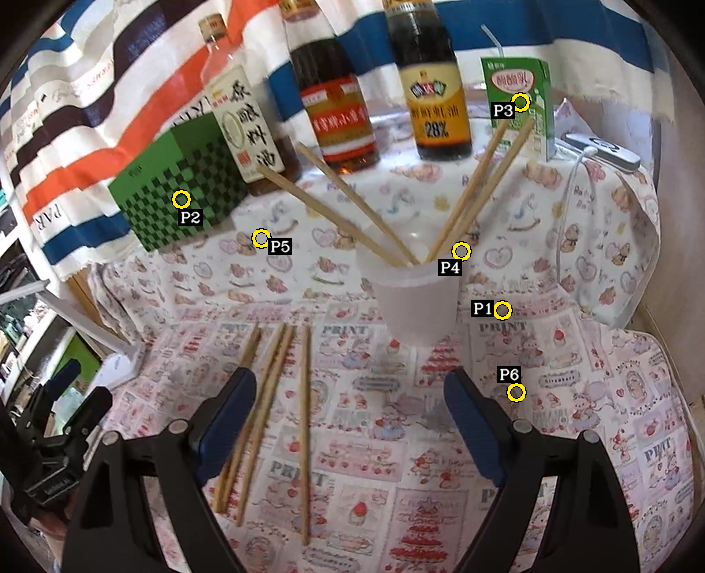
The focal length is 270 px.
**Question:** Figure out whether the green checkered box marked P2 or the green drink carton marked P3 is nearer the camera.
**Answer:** the green drink carton

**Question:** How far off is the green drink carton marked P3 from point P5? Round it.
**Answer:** 0.32 m

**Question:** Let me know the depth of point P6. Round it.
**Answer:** 0.19 m

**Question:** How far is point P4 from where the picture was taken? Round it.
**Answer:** 0.20 m

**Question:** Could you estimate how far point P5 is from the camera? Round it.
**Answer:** 0.31 m

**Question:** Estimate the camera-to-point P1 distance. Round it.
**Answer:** 0.26 m

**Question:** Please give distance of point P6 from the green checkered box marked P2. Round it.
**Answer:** 0.39 m

